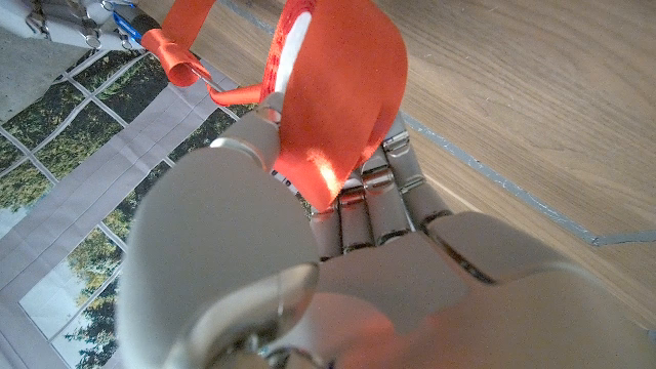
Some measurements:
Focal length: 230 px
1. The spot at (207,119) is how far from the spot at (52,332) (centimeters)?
That's roughly 54.0 cm.
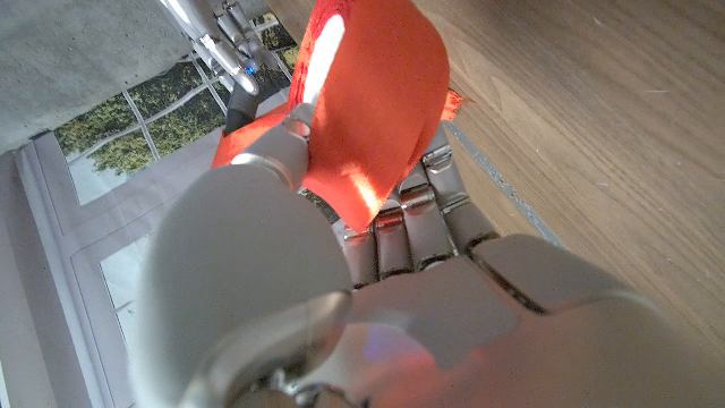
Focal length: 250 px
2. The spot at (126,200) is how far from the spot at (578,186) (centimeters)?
That's roughly 86.7 cm.
